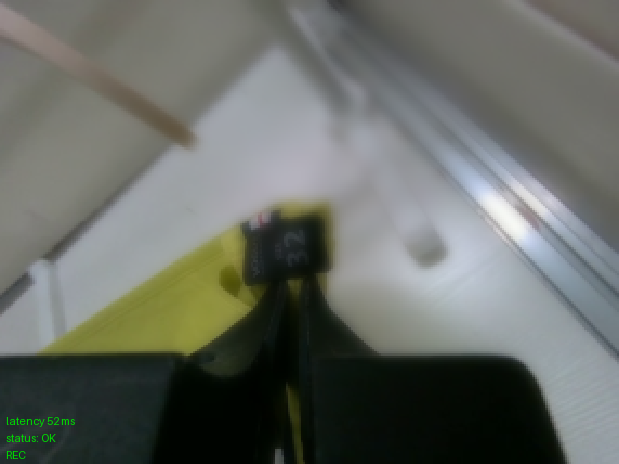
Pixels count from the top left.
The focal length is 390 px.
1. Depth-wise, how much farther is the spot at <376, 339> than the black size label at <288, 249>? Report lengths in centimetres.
22.0
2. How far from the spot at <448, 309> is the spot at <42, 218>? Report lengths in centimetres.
61.4
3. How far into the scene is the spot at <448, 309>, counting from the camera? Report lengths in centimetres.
32.4
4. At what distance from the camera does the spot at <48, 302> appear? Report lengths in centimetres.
56.4
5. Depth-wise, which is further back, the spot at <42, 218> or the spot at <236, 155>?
spot at <42, 218>
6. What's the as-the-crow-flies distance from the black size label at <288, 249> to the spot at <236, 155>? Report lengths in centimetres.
39.7
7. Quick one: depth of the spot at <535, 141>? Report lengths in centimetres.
31.0
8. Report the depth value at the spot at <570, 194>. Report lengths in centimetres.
31.5
